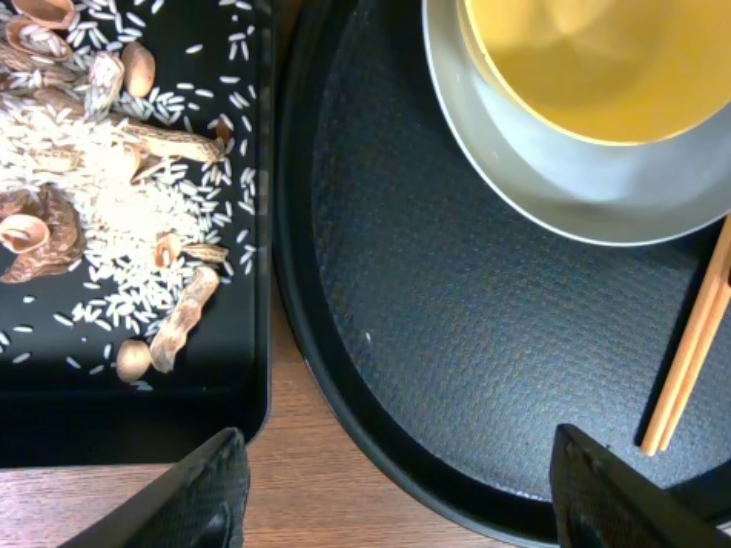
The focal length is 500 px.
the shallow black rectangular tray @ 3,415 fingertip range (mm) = 193
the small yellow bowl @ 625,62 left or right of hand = right
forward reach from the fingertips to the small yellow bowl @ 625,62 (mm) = 157
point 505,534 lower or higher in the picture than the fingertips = lower
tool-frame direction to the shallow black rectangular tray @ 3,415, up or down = down
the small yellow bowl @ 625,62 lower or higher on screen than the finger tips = higher
